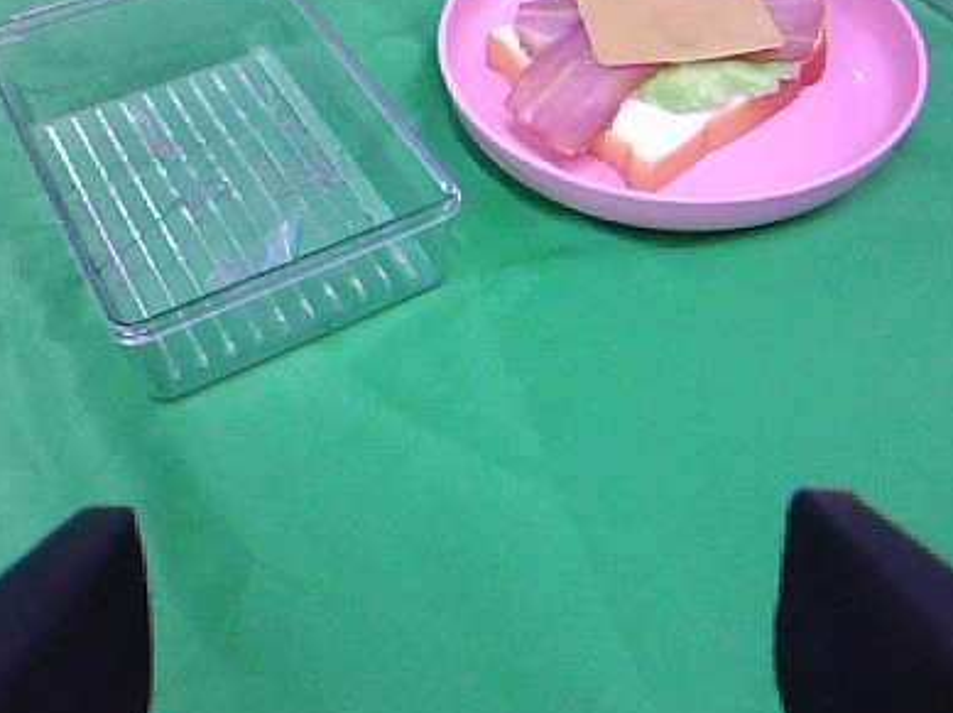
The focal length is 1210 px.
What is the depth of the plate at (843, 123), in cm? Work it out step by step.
Physical size ≈ 20.7 cm
Opposite edges: (442, 66), (927, 66)
Size in pixels = 927 − 442 = 485 px
Distance from the camera = focal length × physical size / size in pixels = 1210 × 20.7 / 485 = 51.6 cm
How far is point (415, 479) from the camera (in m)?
0.418
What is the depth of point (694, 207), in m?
0.465
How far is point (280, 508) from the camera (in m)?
0.411
